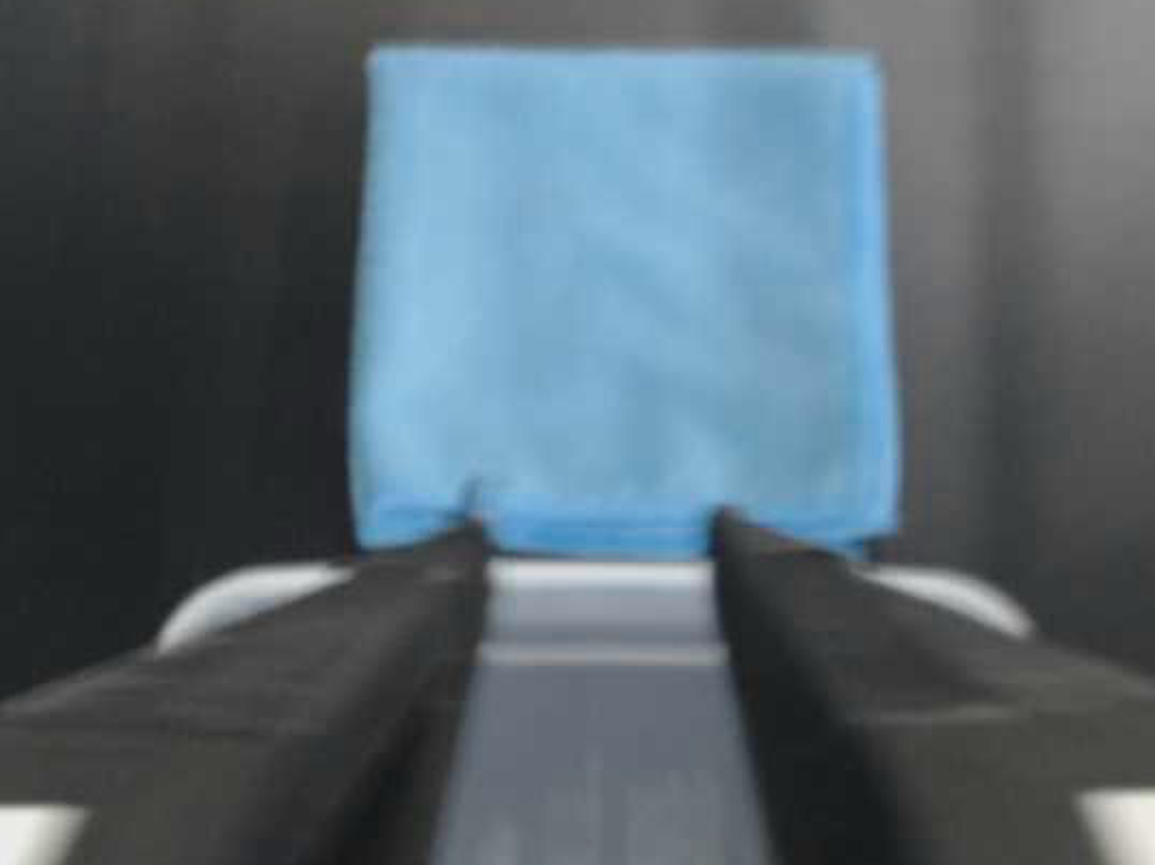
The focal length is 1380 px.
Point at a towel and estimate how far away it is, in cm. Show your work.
Pixel: (624, 325)
Edges: (358, 299), (888, 305)
Apparent size = sqrt((888 - 358)^2 + (305 - 299)^2) = 530 px
Real size ≈ 15.4 cm
Distance = focal length * real size / apparent size = 1380 * 15.4 / 530 = 40.1 cm
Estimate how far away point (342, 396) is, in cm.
40.4
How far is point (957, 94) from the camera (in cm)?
43.4
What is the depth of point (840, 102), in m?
0.411
